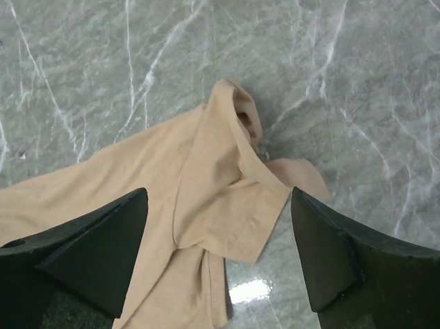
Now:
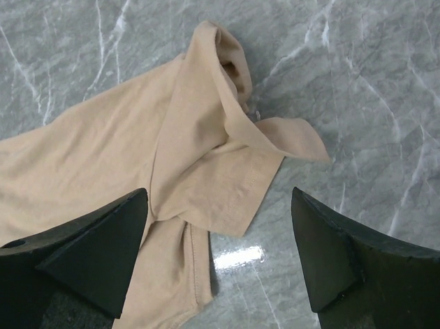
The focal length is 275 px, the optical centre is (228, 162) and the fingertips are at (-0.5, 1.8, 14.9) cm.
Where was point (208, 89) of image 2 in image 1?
[225, 135]
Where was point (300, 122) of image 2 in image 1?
[304, 162]
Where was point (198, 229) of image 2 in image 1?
[215, 256]
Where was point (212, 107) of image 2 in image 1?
[229, 150]
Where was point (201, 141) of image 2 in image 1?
[219, 178]
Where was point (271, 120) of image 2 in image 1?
[279, 161]
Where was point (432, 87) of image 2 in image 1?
[414, 133]
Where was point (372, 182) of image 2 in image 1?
[368, 214]
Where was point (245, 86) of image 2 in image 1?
[257, 133]
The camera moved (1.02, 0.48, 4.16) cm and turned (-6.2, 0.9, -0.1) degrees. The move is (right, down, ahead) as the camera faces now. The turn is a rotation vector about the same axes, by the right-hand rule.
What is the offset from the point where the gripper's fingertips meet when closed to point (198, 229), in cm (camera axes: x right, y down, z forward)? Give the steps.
Same point in image 1: (215, 256)
Lens distortion: small
Corrected for the turn = (215, 256) rotated by (6.2, -0.9, 0.1) degrees = (211, 224)
Disparity in x = 211 - 198 = 13 px
Pixels from centre = 211 - 228 = -17 px
Depth = (focal length * move right - pixels from centre * move ahead) / disparity = (275 * 1.02 - (-17) * 4.16) / 13 = (280.5 - (-70.72)) / 13 = 351.22 / 13 = 27.0 cm
Right of the camera = (x - centre x) * depth / focal length = (198 - 228) * 27.0 / 275 = -2.9 cm
Down from the camera = (y - centre y) * depth / focal length = (229 - 162) * 27.0 / 275 = 6.6 cm
From the fingertips = (right, down, depth) - fingertips = (-2.9, 6.6, 27.0) - (-0.5, 1.8, 14.9) = (-2.4, 4.8, 12.1) cm
Between the fingers? no
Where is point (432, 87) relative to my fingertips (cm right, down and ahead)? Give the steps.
Same point in image 1: (414, 133)
Lens distortion: small
Corrected for the turn = (414, 133) rotated by (6.2, -0.9, 0.1) degrees = (411, 103)
Disparity in x = 411 - 432 = -21 px
Pixels from centre = 411 - 228 = 183 px
Depth = (focal length * move right - pixels from centre * move ahead) / disparity = (275 * 1.02 - 183 * 4.16) / (-21) = (280.5 - 761.28) / (-21) = -480.78 / (-21) = 22.9 cm
Right of the camera ≈ 17.3 cm
Down from the camera ≈ -6.3 cm
From the fingertips = (right, down, depth) - fingertips = (17.3, -6.3, 22.9) - (-0.5, 1.8, 14.9) = (17.8, -8.1, 8.0) cm
Between the fingers? no
